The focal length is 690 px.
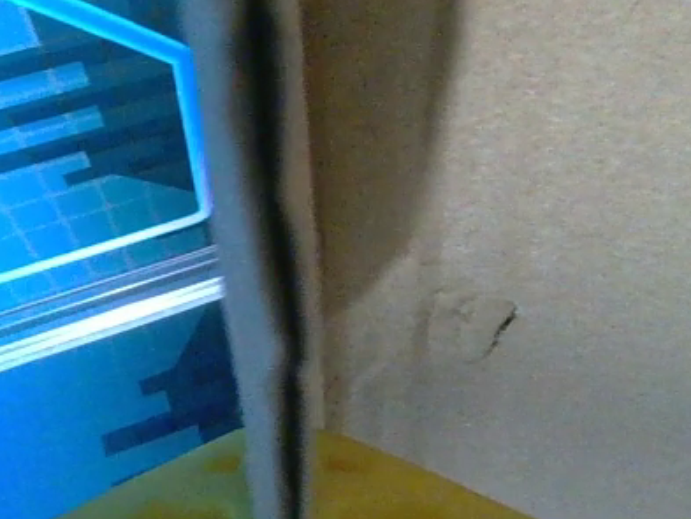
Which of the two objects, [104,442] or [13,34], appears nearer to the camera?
[13,34]

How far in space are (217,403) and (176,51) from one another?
342 millimetres

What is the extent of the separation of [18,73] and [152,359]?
1.098 feet

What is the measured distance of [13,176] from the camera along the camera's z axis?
461 millimetres

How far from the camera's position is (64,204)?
1.676 ft

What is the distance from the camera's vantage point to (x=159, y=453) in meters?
0.61

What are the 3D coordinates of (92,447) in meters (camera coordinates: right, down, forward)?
(-0.227, 0.168, 0.607)

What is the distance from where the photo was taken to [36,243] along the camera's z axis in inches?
21.28

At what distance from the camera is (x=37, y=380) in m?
0.62

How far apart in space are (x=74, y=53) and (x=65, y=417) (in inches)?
14.32

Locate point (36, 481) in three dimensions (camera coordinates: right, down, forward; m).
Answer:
(-0.271, 0.194, 0.590)

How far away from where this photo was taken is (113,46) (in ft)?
1.29

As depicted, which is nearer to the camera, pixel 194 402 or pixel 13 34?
pixel 13 34

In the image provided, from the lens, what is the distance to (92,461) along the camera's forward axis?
23.72 inches

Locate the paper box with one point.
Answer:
[591,134]

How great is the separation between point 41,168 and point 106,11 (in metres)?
0.14

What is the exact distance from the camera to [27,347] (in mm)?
623
